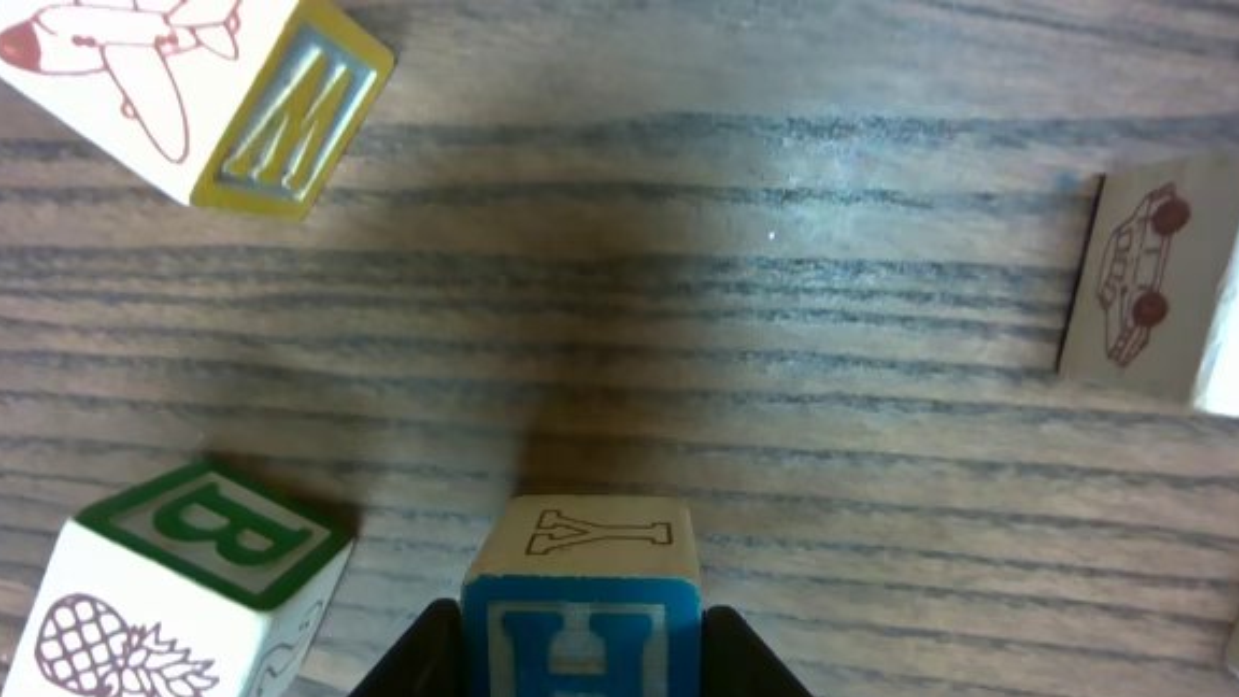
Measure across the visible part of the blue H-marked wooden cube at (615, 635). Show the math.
Actual size ≈ 2.7 cm
Endpoints: (467, 635), (700, 635)
Apparent size = 700 − 467 = 233 px
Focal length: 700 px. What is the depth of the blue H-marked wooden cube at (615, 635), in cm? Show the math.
Depth = focal length × actual size / apparent size = 700 × 2.7 / 233 = 8.1 cm
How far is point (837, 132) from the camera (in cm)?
10.3
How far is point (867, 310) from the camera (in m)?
0.107
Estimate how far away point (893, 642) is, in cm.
11.6
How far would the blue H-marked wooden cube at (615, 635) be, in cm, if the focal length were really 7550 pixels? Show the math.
Depth = focal length × actual size / apparent size = 7550 × 2.7 / 233 = 87.5 cm
